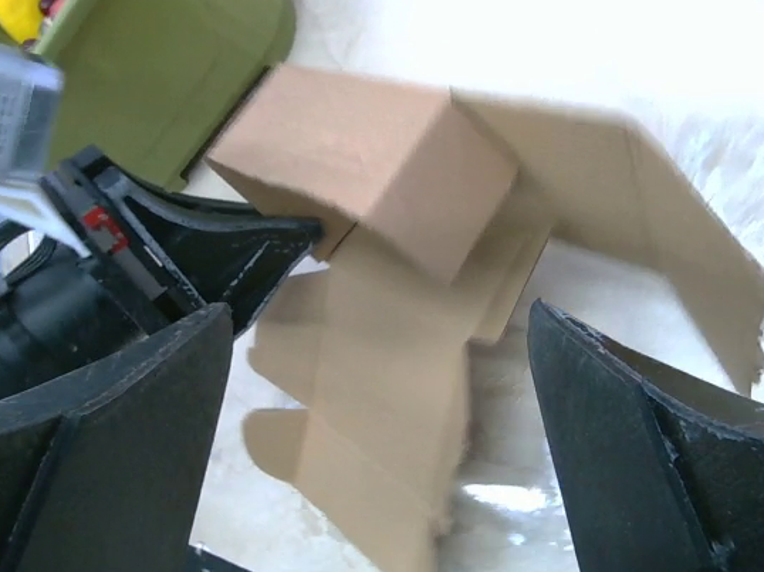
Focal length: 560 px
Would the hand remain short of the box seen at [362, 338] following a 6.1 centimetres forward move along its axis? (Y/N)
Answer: Y
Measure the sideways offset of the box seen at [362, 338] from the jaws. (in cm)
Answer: left 1.0 centimetres
